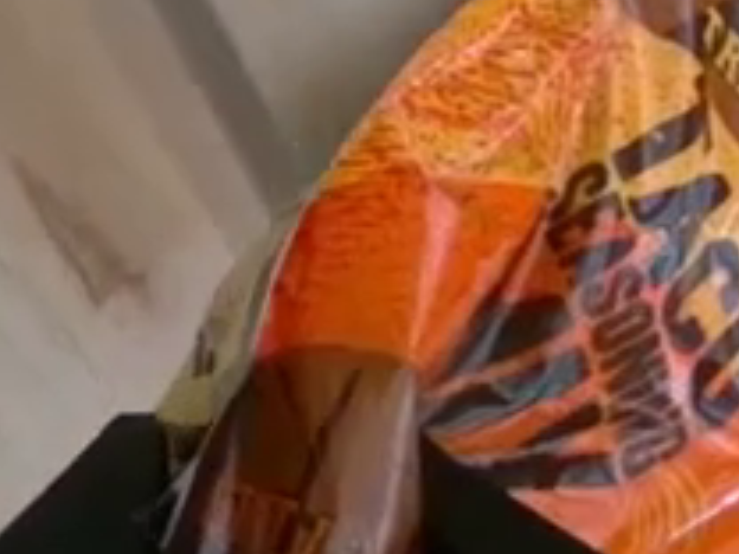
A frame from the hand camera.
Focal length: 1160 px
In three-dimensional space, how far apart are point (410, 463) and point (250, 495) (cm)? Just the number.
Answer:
1.2
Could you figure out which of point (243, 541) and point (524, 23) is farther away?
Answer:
point (524, 23)
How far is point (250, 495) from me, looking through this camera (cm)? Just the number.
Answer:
8.5
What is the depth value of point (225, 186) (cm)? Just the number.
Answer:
28.0
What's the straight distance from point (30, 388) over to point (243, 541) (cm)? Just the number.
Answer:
18.1
